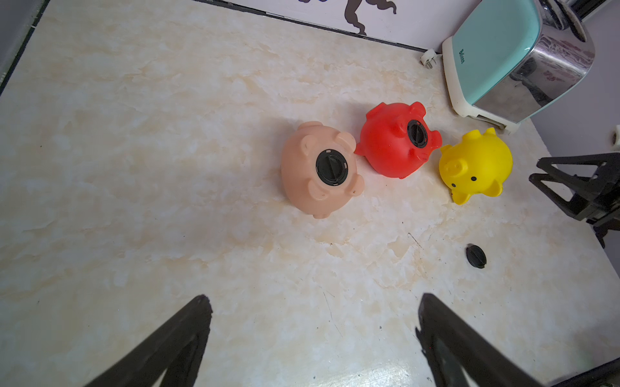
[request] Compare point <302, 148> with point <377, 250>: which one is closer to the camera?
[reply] Should be point <302, 148>.
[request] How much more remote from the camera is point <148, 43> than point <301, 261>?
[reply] Approximately 6.3cm.
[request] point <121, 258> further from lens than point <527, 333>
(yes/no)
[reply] No
